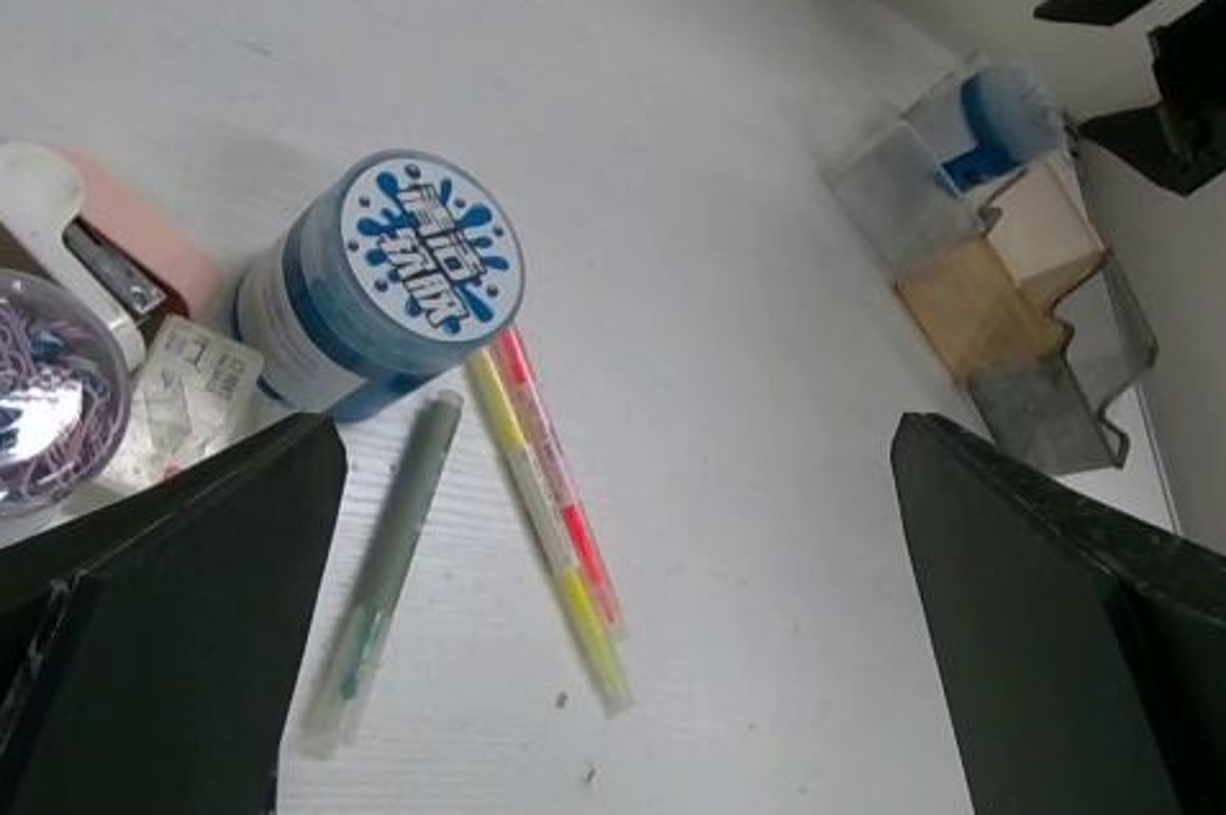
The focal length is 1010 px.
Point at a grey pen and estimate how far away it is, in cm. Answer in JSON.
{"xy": [342, 695], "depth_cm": 29.0}
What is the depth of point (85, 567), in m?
0.087
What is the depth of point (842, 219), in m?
0.582
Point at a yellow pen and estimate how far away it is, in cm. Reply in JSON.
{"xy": [488, 385], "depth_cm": 36.5}
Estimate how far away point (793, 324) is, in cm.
51.1
